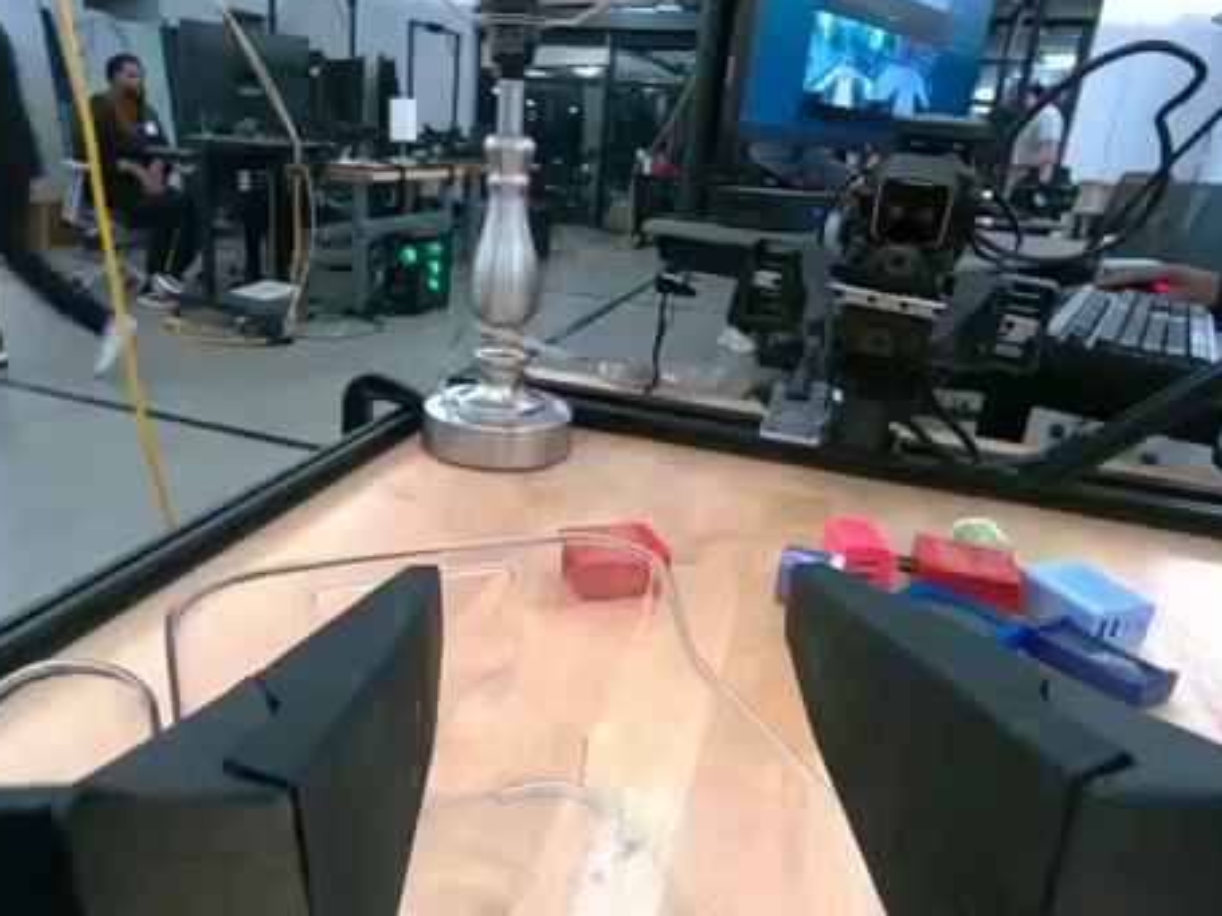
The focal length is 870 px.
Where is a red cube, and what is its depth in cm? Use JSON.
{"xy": [973, 570], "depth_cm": 49.2}
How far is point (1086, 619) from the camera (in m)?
0.464
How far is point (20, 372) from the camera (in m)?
3.528
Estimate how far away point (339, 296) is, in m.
4.784
